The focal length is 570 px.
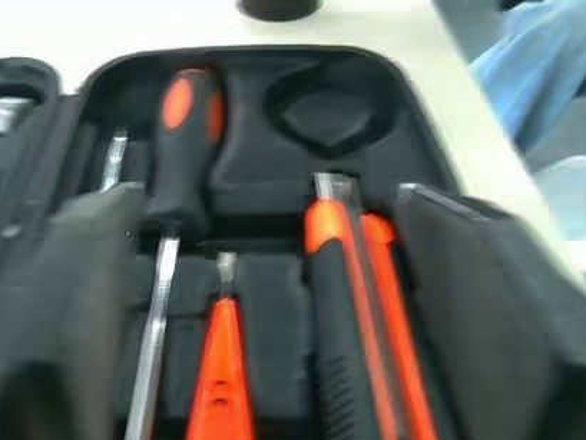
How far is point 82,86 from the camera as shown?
0.768ft

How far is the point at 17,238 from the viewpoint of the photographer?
178mm

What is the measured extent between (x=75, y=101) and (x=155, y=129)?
38mm

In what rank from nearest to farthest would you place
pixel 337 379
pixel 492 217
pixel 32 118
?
1. pixel 492 217
2. pixel 337 379
3. pixel 32 118

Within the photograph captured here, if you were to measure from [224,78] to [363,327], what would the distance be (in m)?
0.137

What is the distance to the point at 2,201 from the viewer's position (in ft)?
0.616

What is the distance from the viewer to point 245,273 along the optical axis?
0.587ft

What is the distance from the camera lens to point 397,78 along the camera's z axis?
23.8 centimetres

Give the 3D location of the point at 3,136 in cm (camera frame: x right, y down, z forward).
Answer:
(-11.8, -3.4, 21.8)

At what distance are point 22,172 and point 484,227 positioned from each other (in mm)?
174

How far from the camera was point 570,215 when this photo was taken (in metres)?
0.396

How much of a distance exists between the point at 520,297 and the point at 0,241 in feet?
0.531

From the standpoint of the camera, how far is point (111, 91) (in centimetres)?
24.1

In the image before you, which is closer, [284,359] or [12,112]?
[284,359]

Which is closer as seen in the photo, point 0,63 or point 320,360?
point 320,360

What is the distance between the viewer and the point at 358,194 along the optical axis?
206mm

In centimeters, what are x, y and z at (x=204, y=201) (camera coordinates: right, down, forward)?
(-3.2, -0.7, 20.0)

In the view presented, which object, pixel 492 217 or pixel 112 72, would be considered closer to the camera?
pixel 492 217

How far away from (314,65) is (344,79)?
0.015 metres

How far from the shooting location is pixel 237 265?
0.593 ft

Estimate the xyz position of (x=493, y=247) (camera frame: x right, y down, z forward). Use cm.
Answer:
(2.5, 0.3, 7.5)

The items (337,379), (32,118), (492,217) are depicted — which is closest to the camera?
(492,217)

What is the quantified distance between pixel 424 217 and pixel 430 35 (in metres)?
0.250
